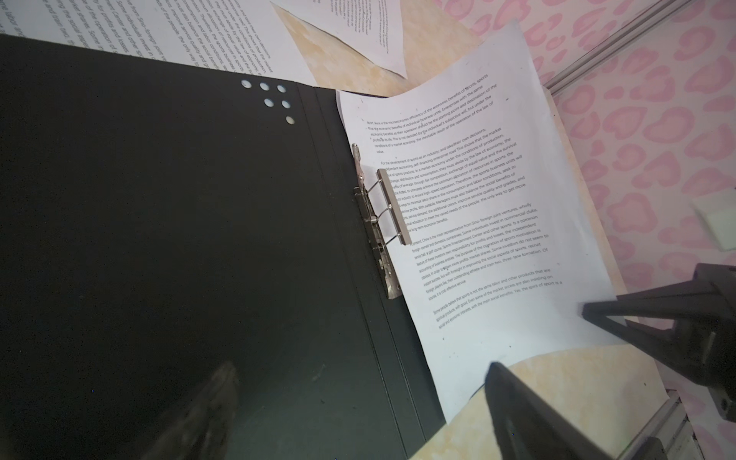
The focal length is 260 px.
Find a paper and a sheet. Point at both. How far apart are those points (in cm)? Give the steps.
Paper: pixel (499, 270), depth ≈ 26.5 cm
Sheet: pixel (364, 23), depth ≈ 33.2 cm
Offset across the image ≈ 31.9 cm
Depth offset = 33.2 − 26.5 = 6.7 cm
Straight-line distance = √(offset across the image² + depth offset²) = √(31.9² + 6.7²) = 32.6 cm
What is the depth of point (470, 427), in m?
0.23
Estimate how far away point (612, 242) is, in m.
0.62
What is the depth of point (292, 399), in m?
0.16
